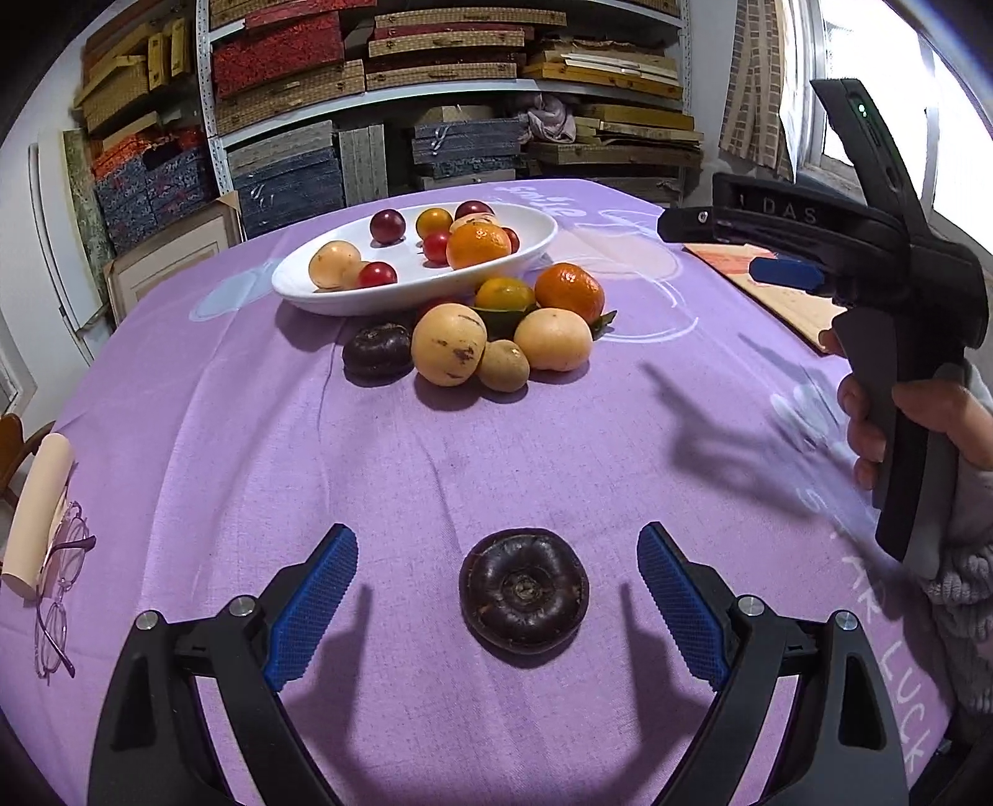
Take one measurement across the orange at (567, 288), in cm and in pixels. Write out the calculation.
True size ≈ 4.5 cm
Edges: (537, 278), (605, 302)
Size in the image = √((605 − 537)² + (302 − 278)²) = 72 px
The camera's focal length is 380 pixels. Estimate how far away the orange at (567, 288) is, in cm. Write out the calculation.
Distance from the camera = focal length × true size ÷ size in the image = 380 × 4.5 ÷ 72 = 23.8 cm
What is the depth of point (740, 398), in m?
0.20
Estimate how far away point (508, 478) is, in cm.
16.8
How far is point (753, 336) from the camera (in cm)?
24.8
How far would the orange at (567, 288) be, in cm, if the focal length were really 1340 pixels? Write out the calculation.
Distance from the camera = focal length × true size ÷ size in the image = 1340 × 4.5 ÷ 72 = 83.8 cm
